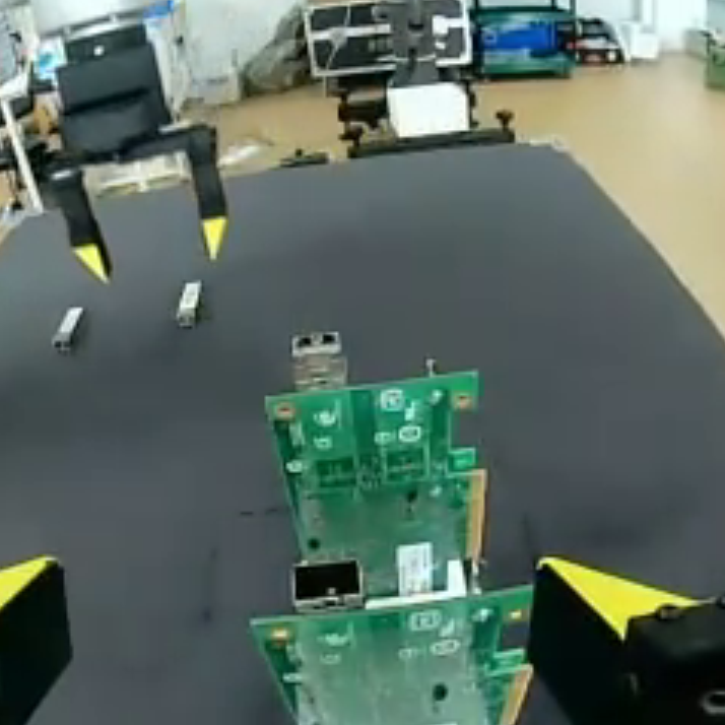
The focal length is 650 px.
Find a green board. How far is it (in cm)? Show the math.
Location: (379, 470)
Opposite edges: (290, 501), (471, 478)
Apparent size = sqrt((471 - 290)^2 + (501 - 478)^2) = 182 px
Actual size ≈ 6.3 cm
Distance = focal length * actual size / apparent size = 650 * 6.3 / 182 = 22.5 cm
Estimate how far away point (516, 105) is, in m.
3.02
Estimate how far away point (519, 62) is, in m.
3.28
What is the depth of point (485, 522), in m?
0.32
